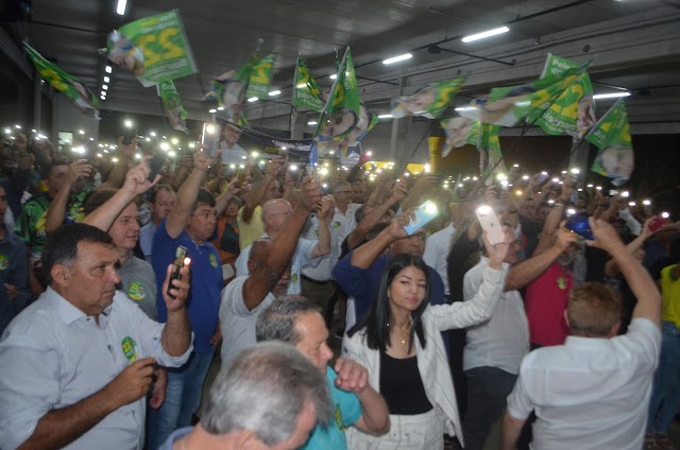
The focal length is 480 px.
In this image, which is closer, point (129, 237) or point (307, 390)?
point (307, 390)

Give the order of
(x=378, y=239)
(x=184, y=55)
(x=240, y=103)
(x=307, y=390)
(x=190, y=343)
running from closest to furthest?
(x=307, y=390), (x=190, y=343), (x=378, y=239), (x=184, y=55), (x=240, y=103)

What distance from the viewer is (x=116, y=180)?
474 cm

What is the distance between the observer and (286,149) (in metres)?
6.32

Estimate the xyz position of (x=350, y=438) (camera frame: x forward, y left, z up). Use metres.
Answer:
(2.42, -0.05, -1.08)

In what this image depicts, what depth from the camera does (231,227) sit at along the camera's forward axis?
5543 millimetres

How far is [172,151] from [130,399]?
514 inches

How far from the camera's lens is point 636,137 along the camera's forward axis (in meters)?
18.5

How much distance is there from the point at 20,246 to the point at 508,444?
11.5ft

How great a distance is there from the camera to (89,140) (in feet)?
28.3

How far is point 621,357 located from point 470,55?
12.5 meters

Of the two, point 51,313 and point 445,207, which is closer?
point 51,313

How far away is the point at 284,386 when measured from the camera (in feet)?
3.87

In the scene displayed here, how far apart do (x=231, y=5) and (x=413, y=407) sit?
12.0m

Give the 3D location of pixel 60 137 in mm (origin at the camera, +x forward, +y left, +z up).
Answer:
(27297, 15910, 4981)

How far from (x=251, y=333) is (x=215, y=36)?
1461 cm

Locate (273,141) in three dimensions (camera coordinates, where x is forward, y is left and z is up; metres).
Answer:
(6.32, 0.87, 1.10)

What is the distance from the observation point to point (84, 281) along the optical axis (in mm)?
1961

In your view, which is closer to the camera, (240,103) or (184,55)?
(184,55)

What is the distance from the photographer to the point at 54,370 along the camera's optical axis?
1745 mm

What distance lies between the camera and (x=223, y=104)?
6.38 m

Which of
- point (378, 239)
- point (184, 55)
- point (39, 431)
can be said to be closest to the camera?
point (39, 431)

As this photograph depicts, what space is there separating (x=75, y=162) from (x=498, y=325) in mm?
3335
